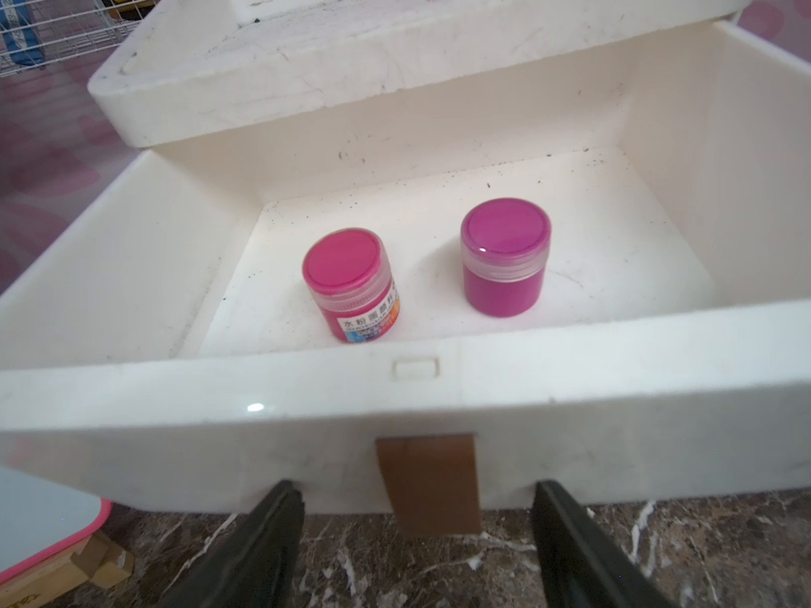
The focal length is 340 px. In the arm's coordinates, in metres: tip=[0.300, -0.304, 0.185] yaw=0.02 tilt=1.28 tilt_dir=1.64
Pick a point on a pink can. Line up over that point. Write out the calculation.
Pink can: pixel (507, 225)
Going straight down, the gripper lands at: (417, 497)
Gap right in the image ~ 0.040 m
Gap up in the image ~ 0.078 m
Image right, in the arm's axes = (cos(yaw), sin(yaw)) = (cos(0.02), sin(0.02)) = (1.000, 0.020)
Image up, in the arm's axes = (-sin(yaw), cos(yaw)) = (-0.020, 1.000)
Move = gap right * image right + gap up * image up = 0.040 * (1.000, 0.020) + 0.078 * (-0.020, 1.000) = (0.038, 0.079) m
Goal = tip + move = (0.300, -0.304) + (0.038, 0.079) = (0.338, -0.225) m
Distance to move = sqrt(0.038**2 + 0.079**2) = 0.088 m
Lined up already (within 0.02 m)? 0.088 >= 0.02, so no
